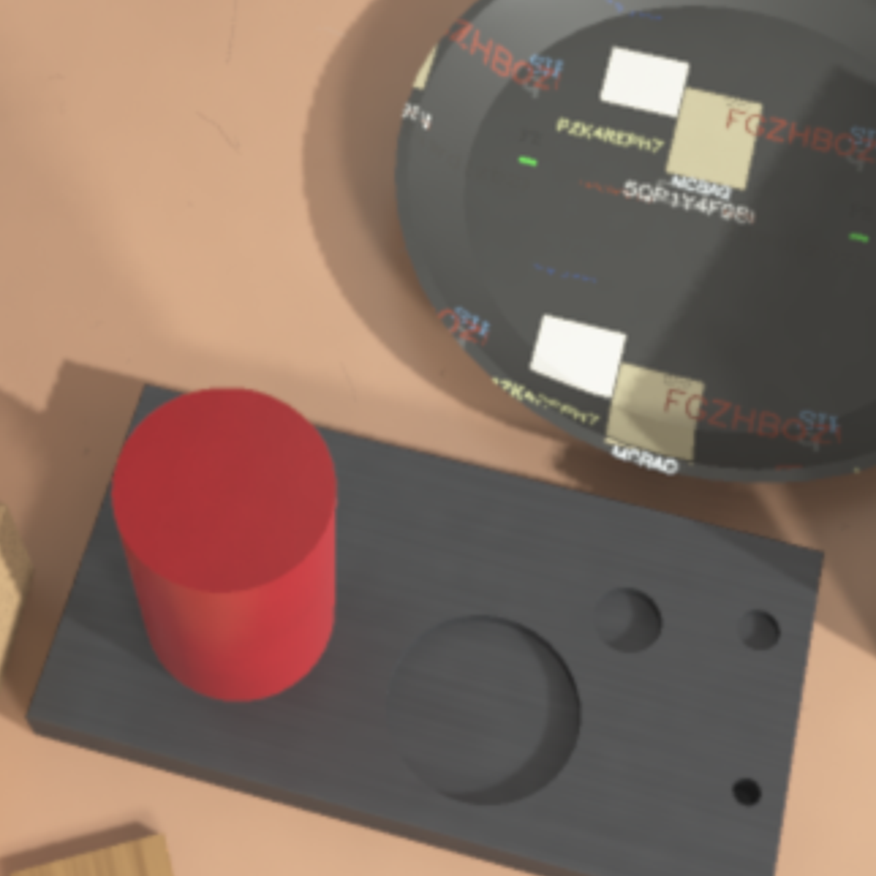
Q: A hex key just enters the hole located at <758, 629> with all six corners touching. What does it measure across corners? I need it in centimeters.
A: 0.9 cm.
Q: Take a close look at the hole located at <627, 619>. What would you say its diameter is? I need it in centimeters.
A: 1.5 cm.
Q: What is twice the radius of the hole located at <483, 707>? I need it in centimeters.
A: 4.1 cm.
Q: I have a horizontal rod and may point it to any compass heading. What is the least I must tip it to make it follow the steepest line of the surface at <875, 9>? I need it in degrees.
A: 39°.
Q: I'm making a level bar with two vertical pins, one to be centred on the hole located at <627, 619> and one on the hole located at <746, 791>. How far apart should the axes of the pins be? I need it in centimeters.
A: 4.3 cm.
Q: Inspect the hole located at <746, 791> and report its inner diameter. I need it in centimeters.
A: 0.6 cm.
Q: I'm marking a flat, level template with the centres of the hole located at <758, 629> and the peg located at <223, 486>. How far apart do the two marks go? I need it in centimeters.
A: 11.2 cm.
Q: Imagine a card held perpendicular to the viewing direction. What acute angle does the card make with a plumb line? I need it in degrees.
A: 65°.
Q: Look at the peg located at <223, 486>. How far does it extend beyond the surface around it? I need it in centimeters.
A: 6.7 cm.
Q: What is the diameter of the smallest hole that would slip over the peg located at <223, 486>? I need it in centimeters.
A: 4.1 cm.
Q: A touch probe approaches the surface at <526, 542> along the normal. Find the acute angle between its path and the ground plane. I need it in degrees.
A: 90°.
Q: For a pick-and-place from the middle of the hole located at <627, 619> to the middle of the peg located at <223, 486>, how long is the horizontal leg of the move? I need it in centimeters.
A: 8.4 cm.
